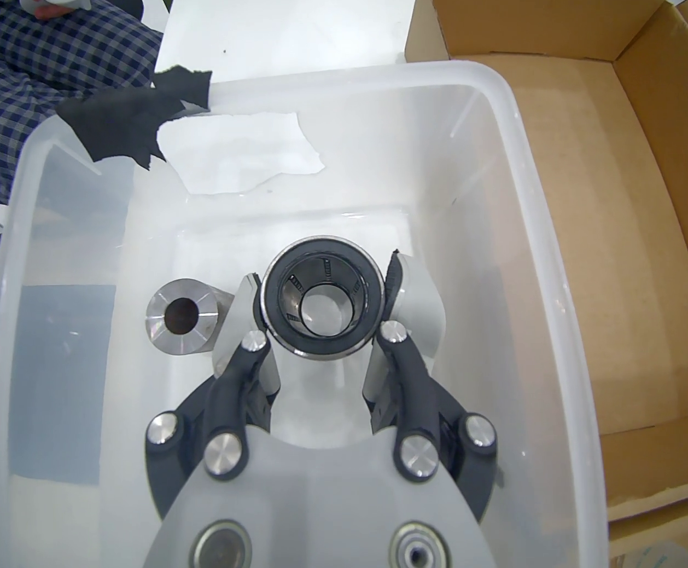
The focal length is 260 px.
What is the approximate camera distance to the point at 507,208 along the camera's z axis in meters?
0.093

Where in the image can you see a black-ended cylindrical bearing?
[322, 303]

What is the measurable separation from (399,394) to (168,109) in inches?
5.23

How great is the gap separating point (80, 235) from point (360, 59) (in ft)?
0.803

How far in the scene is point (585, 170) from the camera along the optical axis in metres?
0.191

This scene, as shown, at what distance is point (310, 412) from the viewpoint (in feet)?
0.537

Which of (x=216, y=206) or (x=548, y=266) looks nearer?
(x=548, y=266)

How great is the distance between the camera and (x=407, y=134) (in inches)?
4.75

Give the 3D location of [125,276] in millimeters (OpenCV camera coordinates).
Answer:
(-141, -5, 158)

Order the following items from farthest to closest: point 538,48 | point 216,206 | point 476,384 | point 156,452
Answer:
point 538,48 → point 216,206 → point 476,384 → point 156,452

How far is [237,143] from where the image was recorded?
115mm

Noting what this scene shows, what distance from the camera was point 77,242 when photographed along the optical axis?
0.109 m

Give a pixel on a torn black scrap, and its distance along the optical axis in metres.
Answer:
(129,116), 0.094 metres

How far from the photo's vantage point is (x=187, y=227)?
0.596 ft

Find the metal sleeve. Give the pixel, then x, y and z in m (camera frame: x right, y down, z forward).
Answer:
(181, 318), at (-0.082, 0.017, 0.127)

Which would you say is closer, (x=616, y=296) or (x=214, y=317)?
(x=214, y=317)

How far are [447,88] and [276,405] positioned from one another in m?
0.187

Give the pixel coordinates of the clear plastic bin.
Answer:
(517, 159)

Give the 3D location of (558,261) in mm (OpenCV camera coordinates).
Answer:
(67, -7, 81)

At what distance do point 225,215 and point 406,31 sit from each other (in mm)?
236

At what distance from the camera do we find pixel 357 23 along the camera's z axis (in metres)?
0.222
